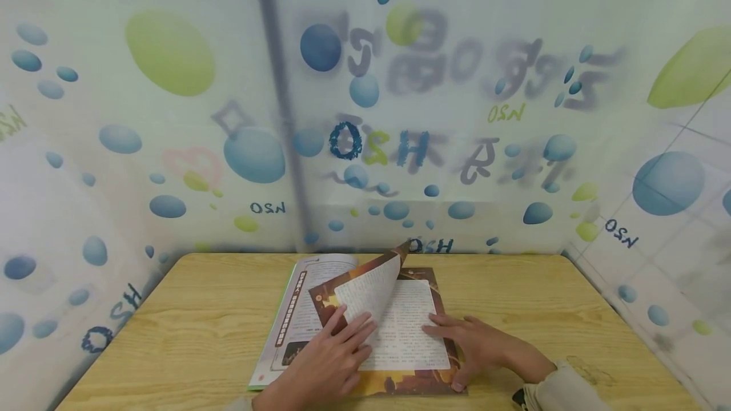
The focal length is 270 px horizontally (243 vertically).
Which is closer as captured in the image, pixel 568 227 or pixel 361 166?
pixel 361 166

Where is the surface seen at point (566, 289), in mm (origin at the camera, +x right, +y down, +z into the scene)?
(444, 214, 618)

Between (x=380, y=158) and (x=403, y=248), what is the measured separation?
0.734ft

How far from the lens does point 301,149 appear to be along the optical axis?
1.746 feet

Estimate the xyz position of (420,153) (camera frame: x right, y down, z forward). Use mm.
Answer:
(97, -111, 532)

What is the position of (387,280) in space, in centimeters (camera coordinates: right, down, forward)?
(3.2, 16.8, 54.2)

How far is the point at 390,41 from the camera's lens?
1.426ft

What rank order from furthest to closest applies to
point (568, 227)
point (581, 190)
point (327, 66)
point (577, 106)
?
point (568, 227) > point (581, 190) > point (577, 106) > point (327, 66)

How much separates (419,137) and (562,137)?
283 millimetres

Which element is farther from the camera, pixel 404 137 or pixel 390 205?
pixel 390 205

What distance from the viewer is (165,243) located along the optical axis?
24.84 inches

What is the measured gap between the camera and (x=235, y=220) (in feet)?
2.097

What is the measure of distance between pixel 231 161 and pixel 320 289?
13.09 inches

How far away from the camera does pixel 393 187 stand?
583 mm

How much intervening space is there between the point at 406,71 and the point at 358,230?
0.396 m

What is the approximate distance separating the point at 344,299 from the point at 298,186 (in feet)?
0.921

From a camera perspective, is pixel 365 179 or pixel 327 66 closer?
pixel 327 66

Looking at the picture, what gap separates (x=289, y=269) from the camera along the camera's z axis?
0.635 metres

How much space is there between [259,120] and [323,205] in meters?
0.245

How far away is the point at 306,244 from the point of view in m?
0.698

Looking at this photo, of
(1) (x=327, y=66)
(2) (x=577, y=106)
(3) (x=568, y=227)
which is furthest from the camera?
(3) (x=568, y=227)

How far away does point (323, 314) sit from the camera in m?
0.427

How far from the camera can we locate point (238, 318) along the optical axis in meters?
0.539
